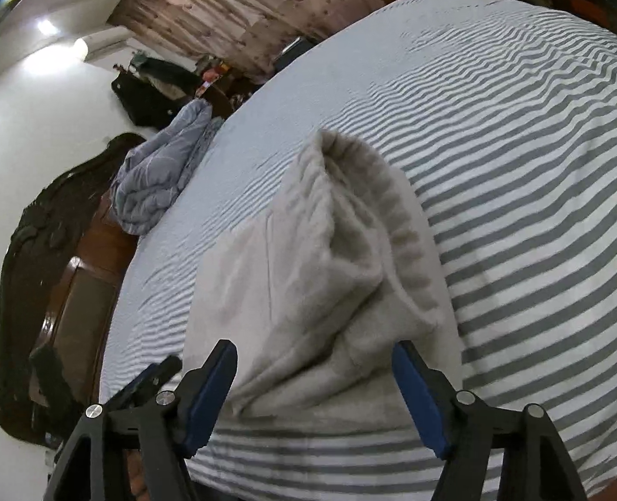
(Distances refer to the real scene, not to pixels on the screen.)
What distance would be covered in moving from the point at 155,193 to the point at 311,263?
1.185 metres

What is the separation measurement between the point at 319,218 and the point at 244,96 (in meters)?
3.257

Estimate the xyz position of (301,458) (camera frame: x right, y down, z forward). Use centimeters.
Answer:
(-0.7, 17.5, 17.4)

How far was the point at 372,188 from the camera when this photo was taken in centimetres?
18.0

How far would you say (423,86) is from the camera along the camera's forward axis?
0.979 feet

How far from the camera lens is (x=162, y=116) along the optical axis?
6.200 feet

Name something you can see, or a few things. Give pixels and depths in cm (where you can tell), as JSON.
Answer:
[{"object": "pants", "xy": [315, 283], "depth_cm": 11.6}, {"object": "dark headboard", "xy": [32, 283]}]

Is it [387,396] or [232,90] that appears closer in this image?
[387,396]

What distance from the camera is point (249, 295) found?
22.9 centimetres

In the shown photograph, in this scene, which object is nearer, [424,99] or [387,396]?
[387,396]

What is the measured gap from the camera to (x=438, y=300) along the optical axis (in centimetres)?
13.7

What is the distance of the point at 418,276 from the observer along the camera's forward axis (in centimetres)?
14.3

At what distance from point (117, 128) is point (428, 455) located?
2.513m

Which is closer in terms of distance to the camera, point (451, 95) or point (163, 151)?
point (451, 95)

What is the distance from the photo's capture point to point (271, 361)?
0.148 metres

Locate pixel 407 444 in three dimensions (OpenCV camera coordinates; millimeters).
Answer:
(66, 128, 132)

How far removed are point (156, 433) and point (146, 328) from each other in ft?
2.026

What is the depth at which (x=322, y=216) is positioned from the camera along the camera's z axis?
12.6 cm
